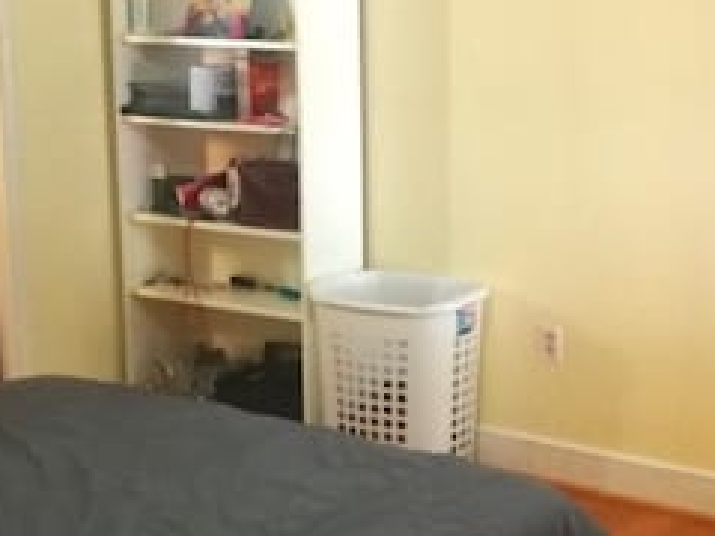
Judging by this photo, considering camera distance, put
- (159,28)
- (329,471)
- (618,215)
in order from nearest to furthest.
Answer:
(329,471)
(618,215)
(159,28)

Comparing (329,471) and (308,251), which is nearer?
(329,471)

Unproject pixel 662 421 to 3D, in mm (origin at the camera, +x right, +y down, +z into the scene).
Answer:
(863, 434, 4155)

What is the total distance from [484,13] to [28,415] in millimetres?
1831

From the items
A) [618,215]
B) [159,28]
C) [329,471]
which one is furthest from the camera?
[159,28]

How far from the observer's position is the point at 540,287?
4362mm

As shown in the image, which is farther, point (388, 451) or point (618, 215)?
point (618, 215)

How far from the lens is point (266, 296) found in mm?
4841

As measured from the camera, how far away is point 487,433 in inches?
179

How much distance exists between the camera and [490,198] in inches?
174

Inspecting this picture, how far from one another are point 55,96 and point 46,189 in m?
0.29

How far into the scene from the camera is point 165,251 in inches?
199

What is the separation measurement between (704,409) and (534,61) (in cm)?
110

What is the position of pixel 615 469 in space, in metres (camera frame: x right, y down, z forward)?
(0.75, 0.58, 4.26)

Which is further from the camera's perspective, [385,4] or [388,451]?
[385,4]

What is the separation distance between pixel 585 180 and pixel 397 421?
0.88 meters

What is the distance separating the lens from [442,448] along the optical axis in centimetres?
432

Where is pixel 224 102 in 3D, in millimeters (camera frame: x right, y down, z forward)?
(-415, -522, 4706)

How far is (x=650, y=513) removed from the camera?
4.11 m

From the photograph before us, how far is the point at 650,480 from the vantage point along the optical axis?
419cm

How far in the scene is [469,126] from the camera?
4415 mm

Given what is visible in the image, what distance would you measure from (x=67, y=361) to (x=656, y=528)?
6.54ft

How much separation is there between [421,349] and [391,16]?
1.04 metres
